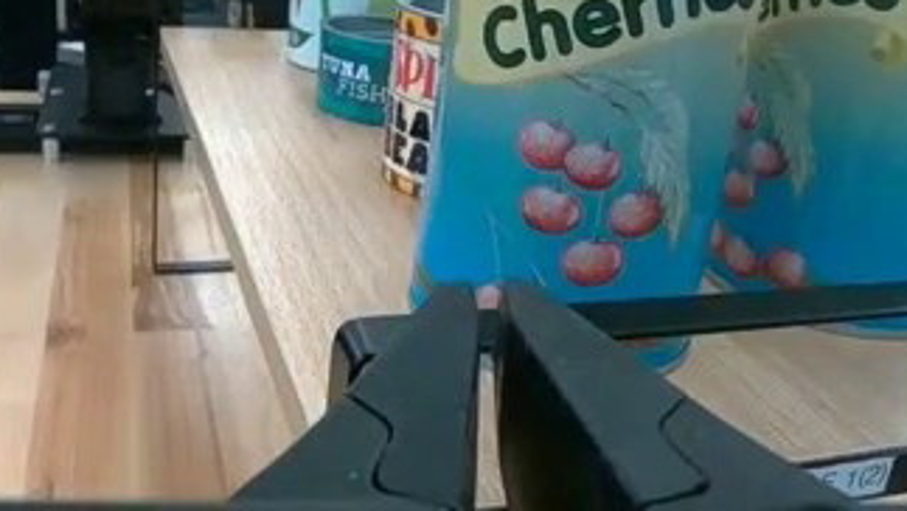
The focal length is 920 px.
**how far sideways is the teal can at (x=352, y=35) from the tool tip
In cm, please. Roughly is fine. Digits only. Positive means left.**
3

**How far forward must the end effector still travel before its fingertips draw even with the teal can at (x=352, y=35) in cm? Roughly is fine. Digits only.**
26

